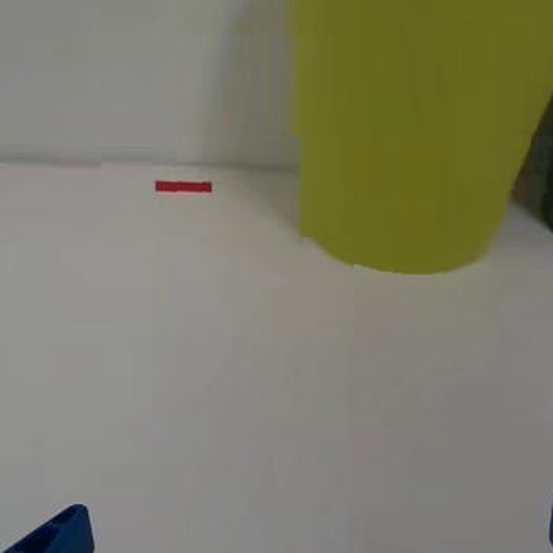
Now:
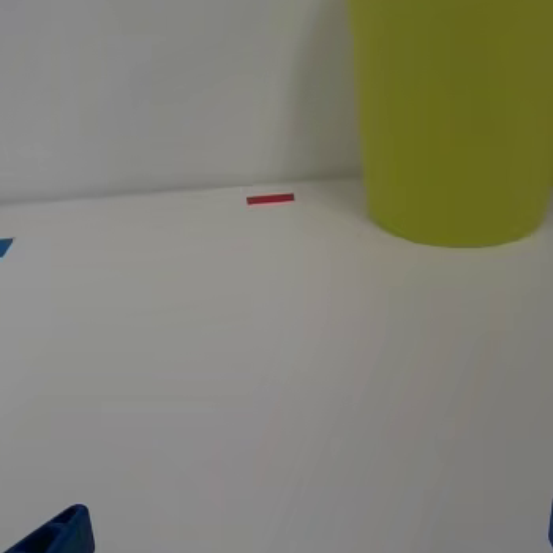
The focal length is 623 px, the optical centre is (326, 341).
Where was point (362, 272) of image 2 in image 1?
[282, 294]
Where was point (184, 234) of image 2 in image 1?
[74, 222]
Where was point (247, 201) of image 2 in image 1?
[156, 186]
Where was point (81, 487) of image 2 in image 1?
out of view
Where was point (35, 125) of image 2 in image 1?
out of view
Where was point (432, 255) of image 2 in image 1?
[364, 279]
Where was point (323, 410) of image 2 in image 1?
[213, 486]
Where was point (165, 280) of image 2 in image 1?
[40, 282]
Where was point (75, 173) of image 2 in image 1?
out of view
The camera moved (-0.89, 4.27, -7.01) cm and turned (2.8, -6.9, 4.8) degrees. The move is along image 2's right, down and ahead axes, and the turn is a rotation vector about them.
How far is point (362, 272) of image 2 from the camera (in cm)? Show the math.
Same point in image 1: (282, 294)
Lens distortion: small
Without the rotation = (282, 294) rotated by (-2.8, 6.9, -4.8) degrees = (355, 325)
Parallax in y = 325 − 272 = 53 px
Pixels from centre = 325 − 341 = -16 px
Depth = (focal length × move down − pixels from centre × move ahead) / parallax = (623 × 4.27 − (-16) × (-7.01)) / 53 = (2660.21 − 112.16) / 53 = 2548.05 / 53 = 48.1 cm
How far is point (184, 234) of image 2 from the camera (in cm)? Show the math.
Same point in image 1: (74, 222)
Lens distortion: small
Without the rotation = (74, 222) rotated by (-2.8, 6.9, -4.8) degrees = (152, 275)
Parallax in y = 275 − 234 = 41 px
Pixels from centre = 275 − 341 = -66 px
Depth = (focal length × move down − pixels from centre × move ahead) / parallax = (623 × 4.27 − (-66) × (-7.01)) / 41 = (2660.21 − 462.66) / 41 = 2197.55 / 41 = 53.6 cm
